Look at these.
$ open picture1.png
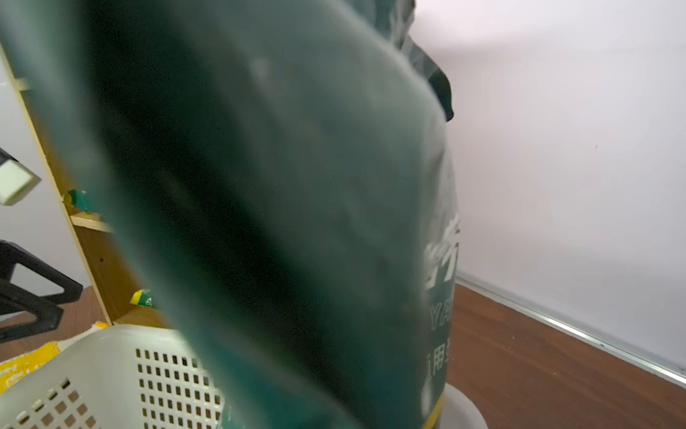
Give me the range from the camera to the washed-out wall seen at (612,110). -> 33.9 centimeters from the camera.
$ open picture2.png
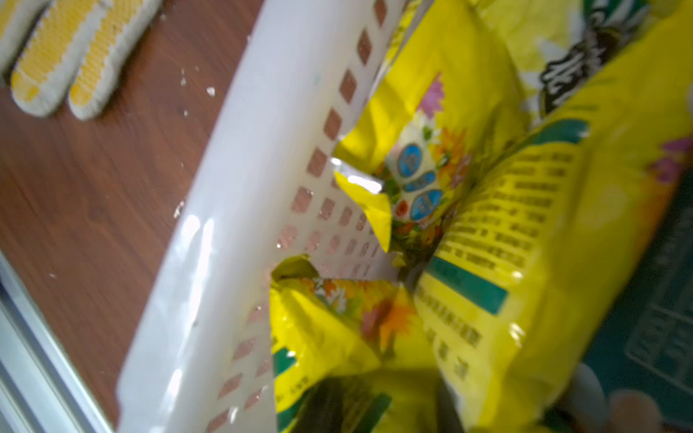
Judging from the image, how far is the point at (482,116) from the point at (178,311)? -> It's about 10.2 centimeters.
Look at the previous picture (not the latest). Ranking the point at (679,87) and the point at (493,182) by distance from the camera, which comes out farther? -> The point at (493,182) is farther.
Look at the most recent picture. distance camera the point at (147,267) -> It's roughly 19.0 centimeters from the lens.
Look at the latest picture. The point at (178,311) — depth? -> Its depth is about 7.0 centimeters.
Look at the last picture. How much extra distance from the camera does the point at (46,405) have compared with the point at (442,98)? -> by 11.0 centimeters
